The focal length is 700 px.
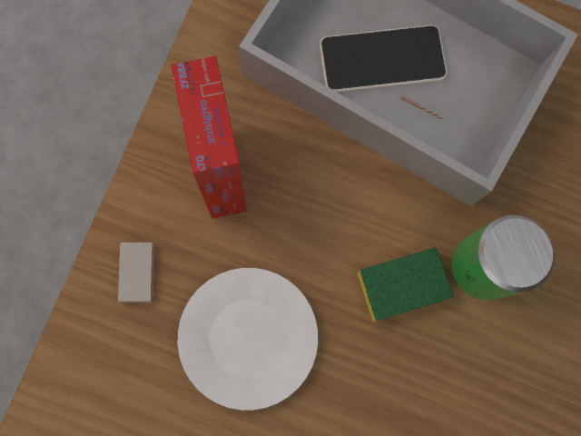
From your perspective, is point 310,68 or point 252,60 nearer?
point 252,60

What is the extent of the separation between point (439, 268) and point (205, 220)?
258 mm

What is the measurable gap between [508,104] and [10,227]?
110.0cm

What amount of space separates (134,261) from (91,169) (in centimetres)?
83.6

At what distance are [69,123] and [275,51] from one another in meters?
0.868

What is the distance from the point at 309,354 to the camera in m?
0.735

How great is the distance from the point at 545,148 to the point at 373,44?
0.229 metres

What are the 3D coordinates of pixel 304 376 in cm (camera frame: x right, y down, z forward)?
(1.5, 16.4, 72.9)

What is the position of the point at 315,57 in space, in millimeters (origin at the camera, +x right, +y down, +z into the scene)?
(29, -185, 812)

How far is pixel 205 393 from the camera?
723 millimetres

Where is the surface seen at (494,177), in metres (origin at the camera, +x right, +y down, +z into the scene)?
(0.207, -0.041, 0.716)

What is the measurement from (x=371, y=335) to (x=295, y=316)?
0.280 ft

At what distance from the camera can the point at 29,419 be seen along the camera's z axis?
2.392 ft

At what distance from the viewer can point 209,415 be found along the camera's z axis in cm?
73.5

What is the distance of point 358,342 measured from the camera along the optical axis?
2.474 ft

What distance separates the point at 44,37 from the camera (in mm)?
1579

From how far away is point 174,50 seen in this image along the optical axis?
2.662ft

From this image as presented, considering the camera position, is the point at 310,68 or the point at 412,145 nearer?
the point at 412,145

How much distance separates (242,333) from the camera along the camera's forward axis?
74.8cm

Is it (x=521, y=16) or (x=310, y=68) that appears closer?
(x=521, y=16)

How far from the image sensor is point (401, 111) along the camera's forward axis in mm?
802
